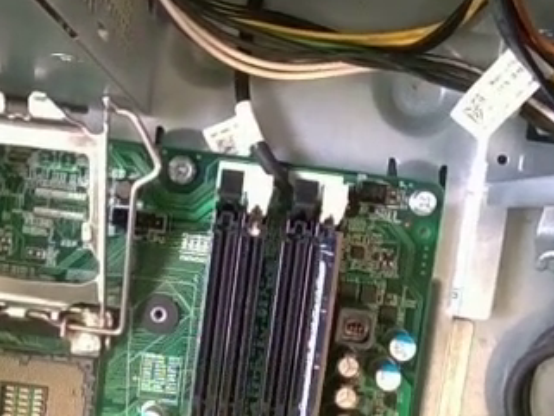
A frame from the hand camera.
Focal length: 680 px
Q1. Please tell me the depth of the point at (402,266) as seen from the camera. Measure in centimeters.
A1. 21 centimeters

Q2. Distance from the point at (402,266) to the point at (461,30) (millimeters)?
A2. 71 millimeters

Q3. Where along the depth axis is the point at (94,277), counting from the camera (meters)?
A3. 0.20 meters

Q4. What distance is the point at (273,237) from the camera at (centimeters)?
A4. 20 centimeters

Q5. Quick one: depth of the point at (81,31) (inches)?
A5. 5 inches

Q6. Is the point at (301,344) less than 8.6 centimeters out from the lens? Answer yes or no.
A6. no

